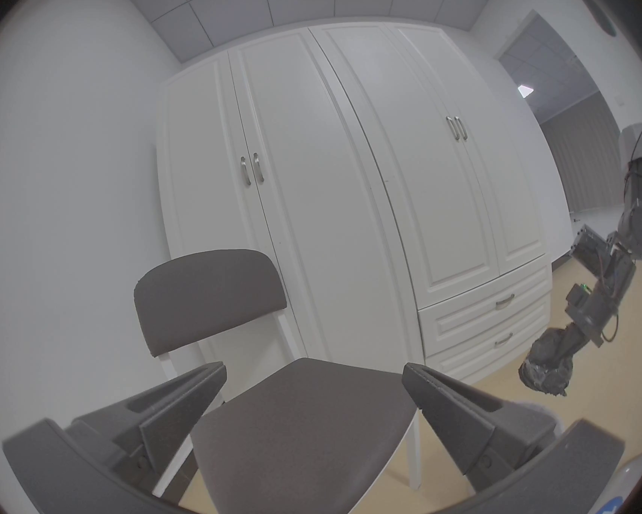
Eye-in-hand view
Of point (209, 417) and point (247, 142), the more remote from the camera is point (247, 142).
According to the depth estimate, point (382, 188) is 60.9 centimetres from the camera.
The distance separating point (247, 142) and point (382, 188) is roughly 48.9 centimetres.
